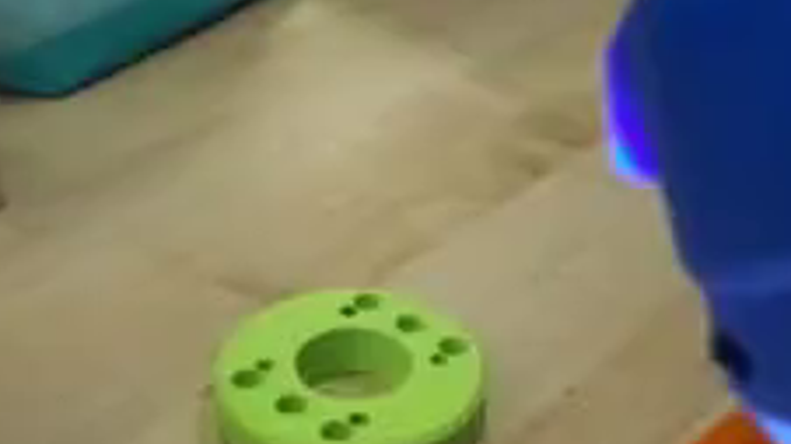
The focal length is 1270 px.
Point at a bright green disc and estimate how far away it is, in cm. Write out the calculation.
Position in the image: (348, 386)
Edges: (211, 395), (484, 395)
Size in pixels = 484 - 211 = 273 px
Actual size ≈ 8.6 cm
Depth = focal length · actual size / size in pixels = 1270 · 8.6 / 273 = 40.0 cm
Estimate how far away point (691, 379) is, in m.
0.464
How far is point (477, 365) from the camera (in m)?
0.423
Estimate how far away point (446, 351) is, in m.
0.435
